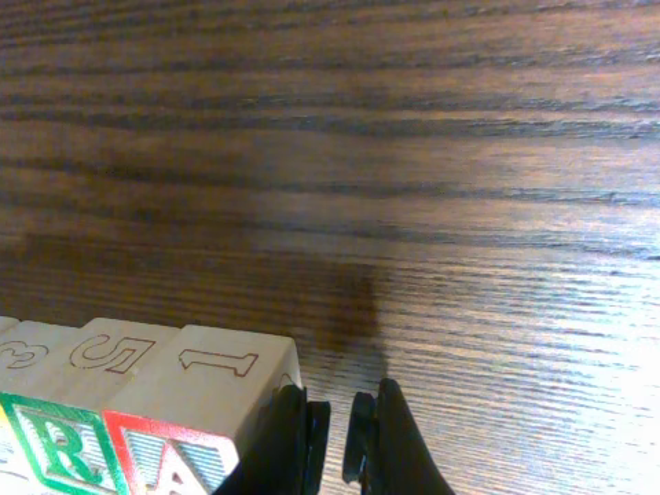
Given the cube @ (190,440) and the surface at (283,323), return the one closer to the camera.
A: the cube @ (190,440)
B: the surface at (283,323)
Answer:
A
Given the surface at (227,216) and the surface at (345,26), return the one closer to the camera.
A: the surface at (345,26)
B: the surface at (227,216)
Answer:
A
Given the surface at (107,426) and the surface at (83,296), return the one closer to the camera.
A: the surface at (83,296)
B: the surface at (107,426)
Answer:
B
